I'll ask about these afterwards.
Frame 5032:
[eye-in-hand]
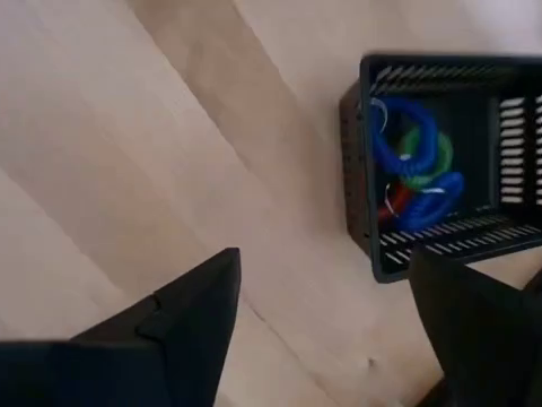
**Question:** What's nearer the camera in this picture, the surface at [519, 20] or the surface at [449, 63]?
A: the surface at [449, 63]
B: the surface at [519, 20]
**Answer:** A

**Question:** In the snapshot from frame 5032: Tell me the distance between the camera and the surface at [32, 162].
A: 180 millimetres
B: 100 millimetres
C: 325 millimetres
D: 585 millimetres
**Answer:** A

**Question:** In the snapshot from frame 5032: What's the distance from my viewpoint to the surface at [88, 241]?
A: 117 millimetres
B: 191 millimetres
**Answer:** B

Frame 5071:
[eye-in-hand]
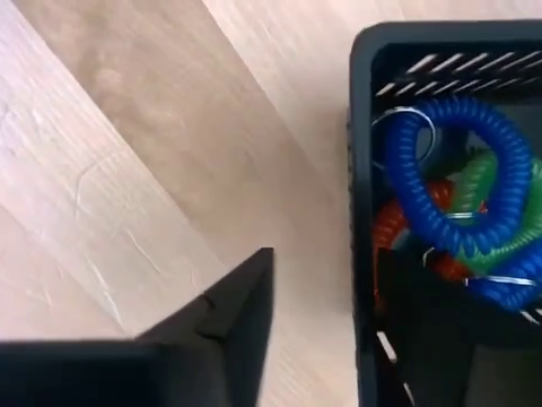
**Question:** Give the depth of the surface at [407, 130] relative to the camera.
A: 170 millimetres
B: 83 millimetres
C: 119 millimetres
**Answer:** C

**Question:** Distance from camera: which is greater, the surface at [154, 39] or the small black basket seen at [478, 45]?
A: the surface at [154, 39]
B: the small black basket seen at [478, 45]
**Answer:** A

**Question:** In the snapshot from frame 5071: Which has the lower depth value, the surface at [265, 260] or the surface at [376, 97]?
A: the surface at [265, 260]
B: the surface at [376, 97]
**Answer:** A

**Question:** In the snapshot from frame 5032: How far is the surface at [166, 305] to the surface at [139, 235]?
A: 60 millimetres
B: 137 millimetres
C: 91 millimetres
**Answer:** B

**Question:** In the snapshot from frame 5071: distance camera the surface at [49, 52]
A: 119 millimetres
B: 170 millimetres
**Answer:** A

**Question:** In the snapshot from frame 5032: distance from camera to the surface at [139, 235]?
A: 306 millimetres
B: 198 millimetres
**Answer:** B

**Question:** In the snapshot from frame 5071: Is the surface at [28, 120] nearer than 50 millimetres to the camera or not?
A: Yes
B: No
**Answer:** B

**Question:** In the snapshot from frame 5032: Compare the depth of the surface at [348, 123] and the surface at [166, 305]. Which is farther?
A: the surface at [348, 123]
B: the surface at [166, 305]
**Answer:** A

